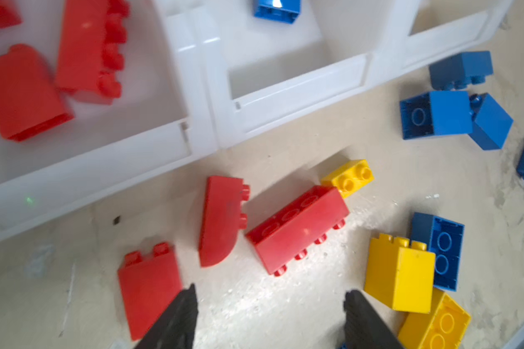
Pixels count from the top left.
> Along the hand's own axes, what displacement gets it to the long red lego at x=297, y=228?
17 mm right; 29 mm down; 70 mm forward
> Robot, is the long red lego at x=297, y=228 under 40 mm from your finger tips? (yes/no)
no
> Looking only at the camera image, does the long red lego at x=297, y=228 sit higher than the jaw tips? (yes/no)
yes
